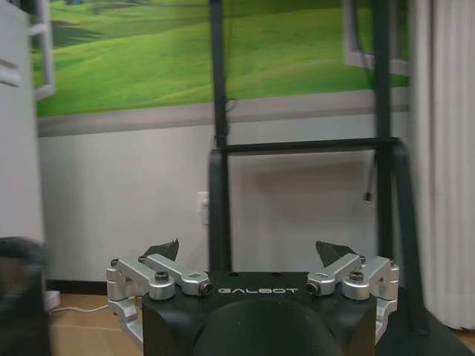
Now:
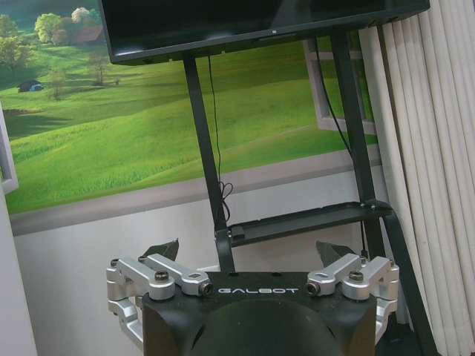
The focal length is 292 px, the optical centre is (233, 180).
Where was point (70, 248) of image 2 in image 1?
[89, 154]
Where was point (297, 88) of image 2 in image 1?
[326, 18]
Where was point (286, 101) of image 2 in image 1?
[312, 31]
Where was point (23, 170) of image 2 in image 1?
[59, 78]
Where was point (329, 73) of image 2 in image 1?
[364, 3]
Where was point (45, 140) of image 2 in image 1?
[81, 52]
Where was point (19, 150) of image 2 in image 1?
[58, 59]
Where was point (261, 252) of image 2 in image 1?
[263, 186]
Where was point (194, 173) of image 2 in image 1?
[208, 97]
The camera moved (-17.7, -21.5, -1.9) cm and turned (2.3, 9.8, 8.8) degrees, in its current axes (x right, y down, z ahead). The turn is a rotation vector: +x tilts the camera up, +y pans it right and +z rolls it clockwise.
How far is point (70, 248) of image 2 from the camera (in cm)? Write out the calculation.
Match in image 1: (89, 154)
Lens distortion: small
Corrected for the turn = (89, 154) rotated by (-2.3, -9.8, -8.8) degrees = (19, 192)
Parallax in y = 192 - 248 = -56 px
Pixels from centre = 192 - 180 = 12 px
Depth = (focal length * move down - pixels from centre * move ahead) / parallax = (292 * (-21.5) - 12 * (-1.9)) / (-56) = (-6278 - (-22.8)) / (-56) = -6255.2 / (-56) = 111.7 cm
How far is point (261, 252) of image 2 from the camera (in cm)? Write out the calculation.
Match in image 1: (263, 186)
Lens distortion: small
Corrected for the turn = (263, 186) rotated by (-2.3, -9.8, -8.8) degrees = (215, 197)
Parallax in y = 197 - 252 = -55 px
Pixels from centre = 197 - 180 = 17 px
Depth = (focal length * move down - pixels from centre * move ahead) / parallax = (292 * (-21.5) - 17 * (-1.9)) / (-55) = (-6278 - (-32.3)) / (-55) = -6245.7 / (-55) = 113.6 cm
